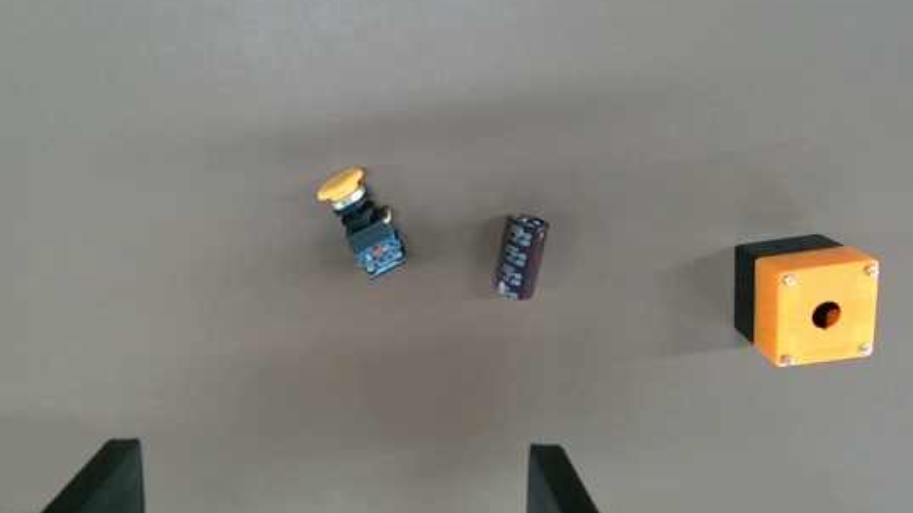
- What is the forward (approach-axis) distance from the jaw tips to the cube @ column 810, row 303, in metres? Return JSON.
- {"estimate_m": 0.304}
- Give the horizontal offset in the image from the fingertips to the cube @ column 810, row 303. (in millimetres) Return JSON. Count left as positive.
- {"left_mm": -322}
